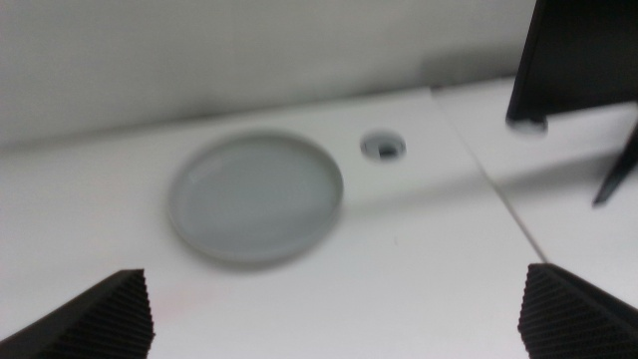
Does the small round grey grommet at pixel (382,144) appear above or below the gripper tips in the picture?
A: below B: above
B

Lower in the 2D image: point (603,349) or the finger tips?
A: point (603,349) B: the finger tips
A

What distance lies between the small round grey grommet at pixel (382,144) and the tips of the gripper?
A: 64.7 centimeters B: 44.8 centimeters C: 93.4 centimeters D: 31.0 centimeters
B

